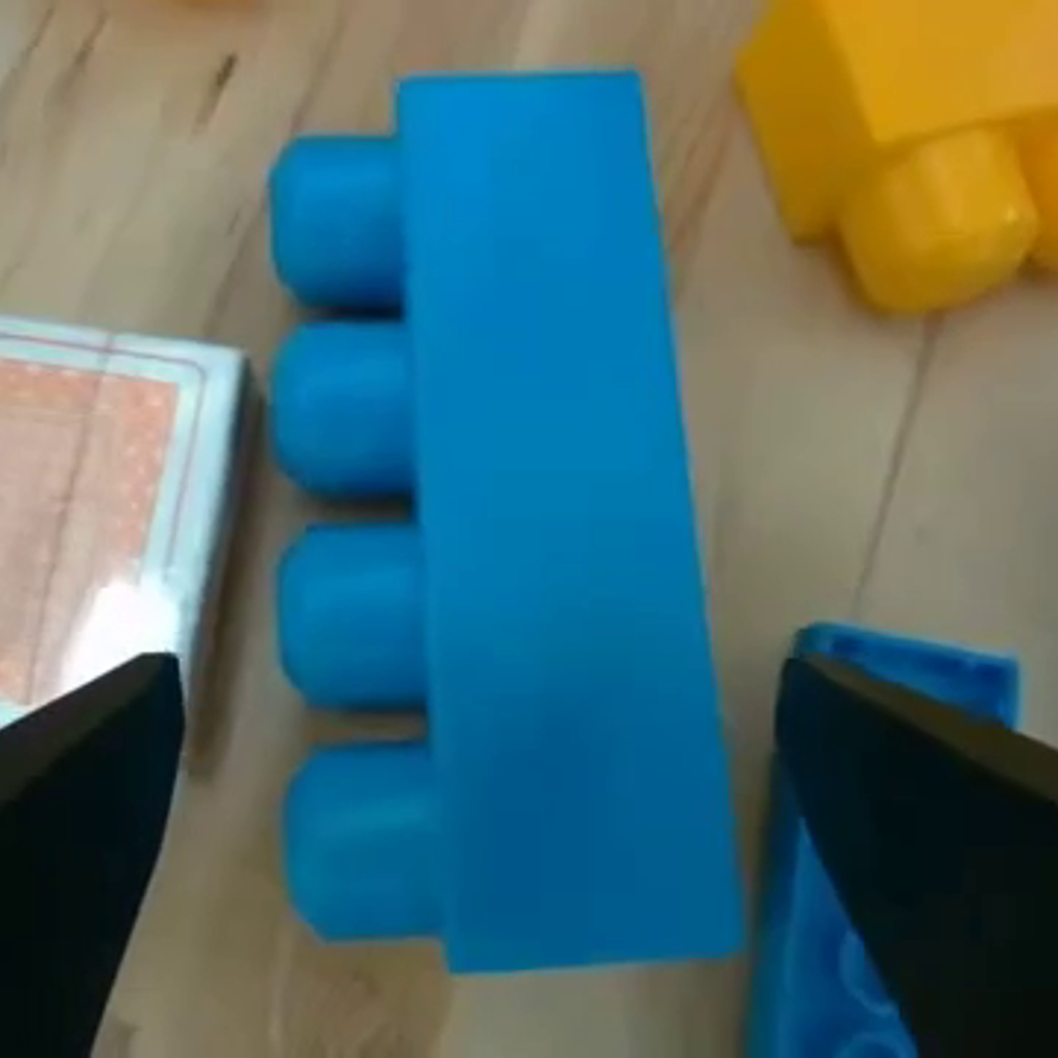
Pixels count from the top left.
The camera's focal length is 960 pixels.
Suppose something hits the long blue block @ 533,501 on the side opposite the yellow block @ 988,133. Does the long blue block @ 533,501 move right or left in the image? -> right
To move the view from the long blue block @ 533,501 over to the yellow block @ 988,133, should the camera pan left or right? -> right
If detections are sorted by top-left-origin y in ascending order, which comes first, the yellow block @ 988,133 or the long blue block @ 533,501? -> the yellow block
